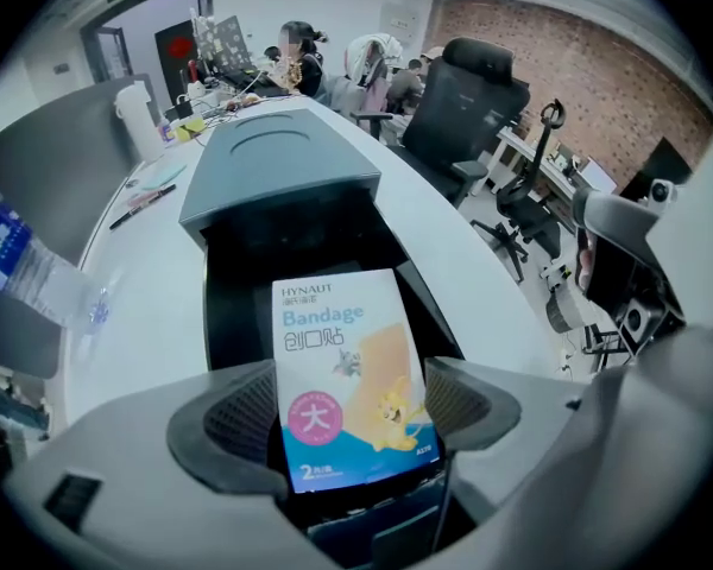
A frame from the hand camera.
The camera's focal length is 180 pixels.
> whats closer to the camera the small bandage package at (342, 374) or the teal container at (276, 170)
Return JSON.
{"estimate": "small bandage package"}
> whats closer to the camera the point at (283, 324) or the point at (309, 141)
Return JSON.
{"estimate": "point at (283, 324)"}
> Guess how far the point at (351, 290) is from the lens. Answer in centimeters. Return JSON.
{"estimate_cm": 10.4}
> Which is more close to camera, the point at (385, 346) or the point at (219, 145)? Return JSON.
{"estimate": "point at (385, 346)"}
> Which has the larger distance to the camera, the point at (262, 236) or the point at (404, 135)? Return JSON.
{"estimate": "point at (404, 135)"}
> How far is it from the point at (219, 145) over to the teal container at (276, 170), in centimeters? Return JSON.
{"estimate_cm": 11.0}
